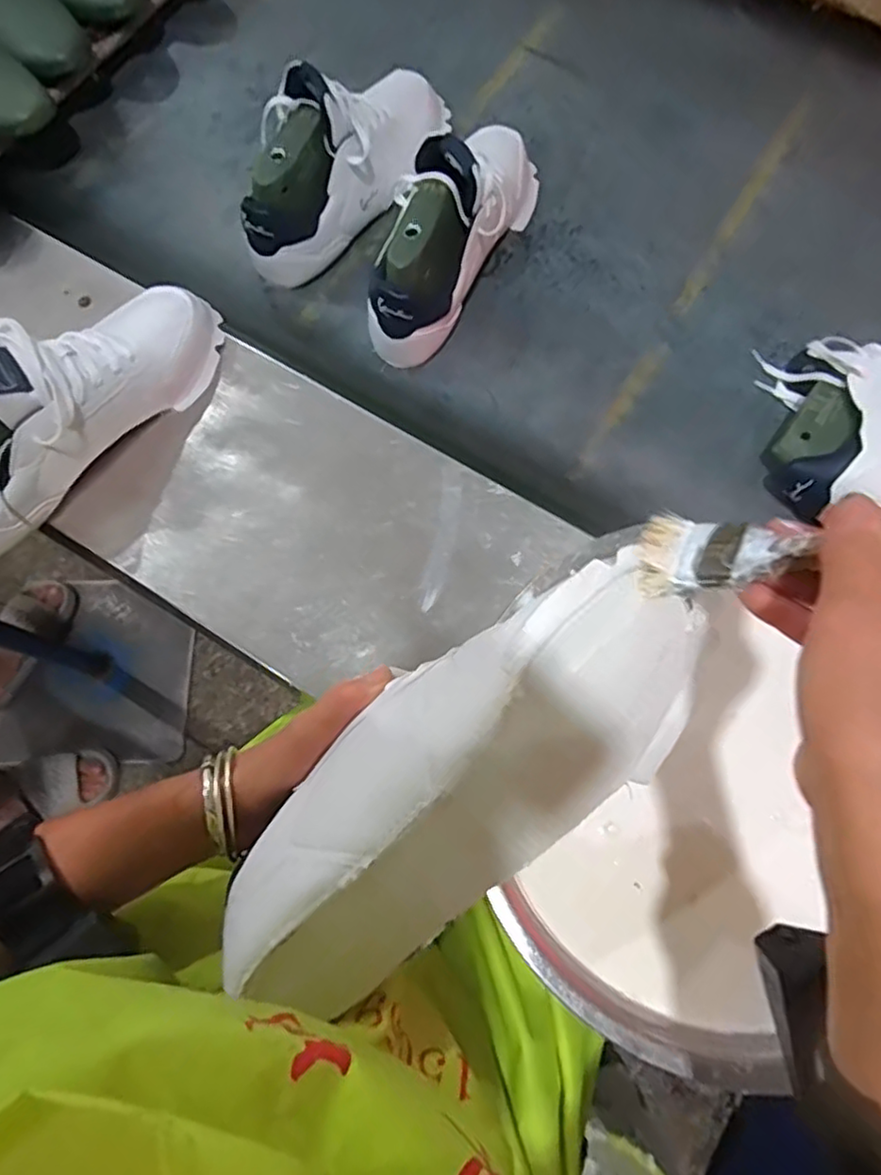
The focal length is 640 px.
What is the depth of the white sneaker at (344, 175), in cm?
64.0
